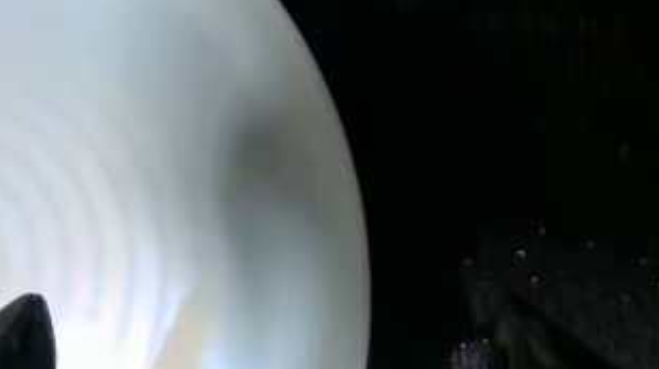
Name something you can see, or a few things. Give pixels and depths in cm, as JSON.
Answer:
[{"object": "wet tray", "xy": [614, 43], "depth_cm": 14.5}]

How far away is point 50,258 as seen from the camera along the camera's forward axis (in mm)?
149

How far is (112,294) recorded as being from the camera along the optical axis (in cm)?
14.9

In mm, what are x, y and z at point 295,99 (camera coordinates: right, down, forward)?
(-7, -18, 147)

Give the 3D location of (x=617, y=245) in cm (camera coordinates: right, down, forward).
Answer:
(5.7, 1.2, 14.8)

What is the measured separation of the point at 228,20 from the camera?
14.5 cm

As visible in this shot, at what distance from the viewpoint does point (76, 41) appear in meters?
0.146

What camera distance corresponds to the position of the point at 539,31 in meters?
0.146

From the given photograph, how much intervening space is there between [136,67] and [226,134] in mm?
25

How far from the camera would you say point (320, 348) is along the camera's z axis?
149 mm

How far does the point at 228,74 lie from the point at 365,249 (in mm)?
47

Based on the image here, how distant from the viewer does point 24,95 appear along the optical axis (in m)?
0.147

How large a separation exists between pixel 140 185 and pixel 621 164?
10.0 centimetres

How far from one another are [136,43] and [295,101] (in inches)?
1.46

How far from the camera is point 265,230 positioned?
5.87 inches
